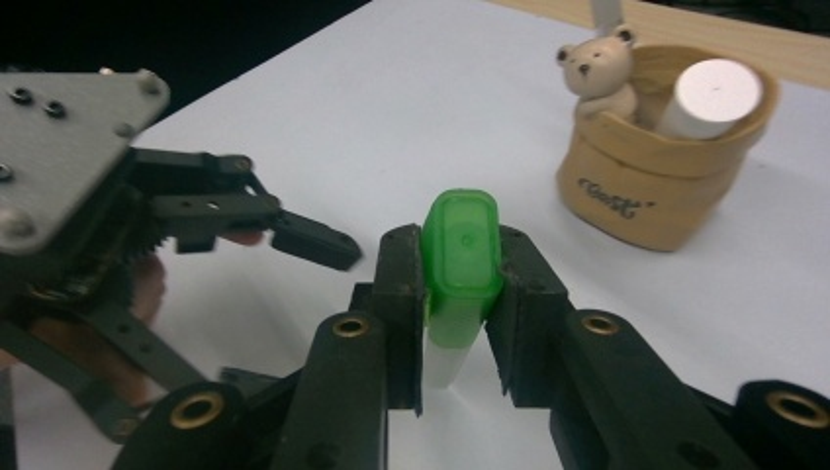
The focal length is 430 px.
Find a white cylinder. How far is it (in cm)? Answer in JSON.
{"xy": [711, 93], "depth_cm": 15.6}
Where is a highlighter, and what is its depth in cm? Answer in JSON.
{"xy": [461, 257], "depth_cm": 8.8}
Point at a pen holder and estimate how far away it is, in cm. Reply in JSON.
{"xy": [668, 171], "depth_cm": 18.1}
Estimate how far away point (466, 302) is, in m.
0.086
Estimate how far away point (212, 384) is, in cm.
6.1
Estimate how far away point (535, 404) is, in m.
0.081
